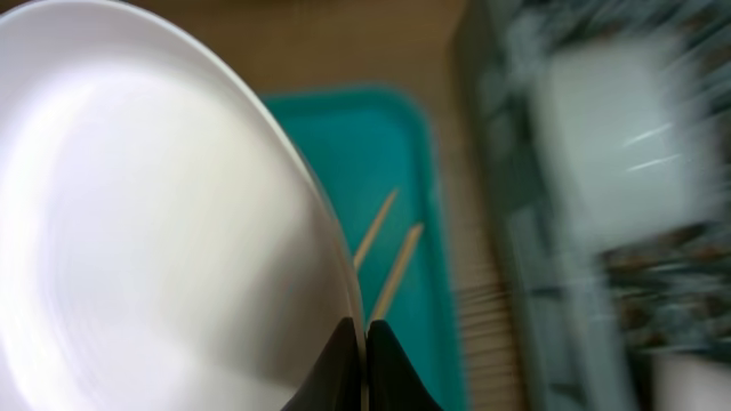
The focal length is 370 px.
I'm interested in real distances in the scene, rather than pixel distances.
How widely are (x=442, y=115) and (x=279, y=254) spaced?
22.1 centimetres

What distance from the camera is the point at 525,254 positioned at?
0.749ft

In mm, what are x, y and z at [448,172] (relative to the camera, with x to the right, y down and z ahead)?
(67, -24, 290)

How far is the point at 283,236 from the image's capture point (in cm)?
11.5

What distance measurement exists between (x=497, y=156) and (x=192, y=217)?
192mm

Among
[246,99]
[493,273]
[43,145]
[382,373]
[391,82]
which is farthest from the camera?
[391,82]

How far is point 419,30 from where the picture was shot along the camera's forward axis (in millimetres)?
313

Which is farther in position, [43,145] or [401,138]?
[401,138]

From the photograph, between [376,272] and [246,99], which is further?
[376,272]

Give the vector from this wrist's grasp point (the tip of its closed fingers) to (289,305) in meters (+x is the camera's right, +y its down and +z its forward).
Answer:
(-0.023, -0.003, 0.022)

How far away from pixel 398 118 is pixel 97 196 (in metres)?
0.21

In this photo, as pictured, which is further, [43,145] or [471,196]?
[471,196]

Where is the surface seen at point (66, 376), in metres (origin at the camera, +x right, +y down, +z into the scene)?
(-0.110, 0.065, 0.137)

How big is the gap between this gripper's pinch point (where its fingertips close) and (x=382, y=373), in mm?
30

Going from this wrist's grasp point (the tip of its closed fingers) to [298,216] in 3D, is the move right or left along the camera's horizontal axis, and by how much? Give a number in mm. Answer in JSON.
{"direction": "left", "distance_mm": 19}

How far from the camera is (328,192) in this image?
28.8 cm

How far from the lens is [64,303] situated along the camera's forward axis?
0.462 feet

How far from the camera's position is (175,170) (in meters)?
0.12

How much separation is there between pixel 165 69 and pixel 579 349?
215 mm

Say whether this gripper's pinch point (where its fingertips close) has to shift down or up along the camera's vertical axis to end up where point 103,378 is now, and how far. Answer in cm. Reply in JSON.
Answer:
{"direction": "down", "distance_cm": 3.0}

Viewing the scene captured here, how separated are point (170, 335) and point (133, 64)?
9.5cm

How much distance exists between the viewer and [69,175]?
136 millimetres

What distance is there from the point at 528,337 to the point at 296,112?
0.767 ft

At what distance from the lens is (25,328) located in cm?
14.1

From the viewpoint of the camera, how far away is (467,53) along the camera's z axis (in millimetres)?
265

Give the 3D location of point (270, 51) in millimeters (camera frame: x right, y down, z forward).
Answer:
(-79, -130, 316)

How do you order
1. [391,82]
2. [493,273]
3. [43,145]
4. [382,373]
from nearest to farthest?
[382,373] < [43,145] < [493,273] < [391,82]
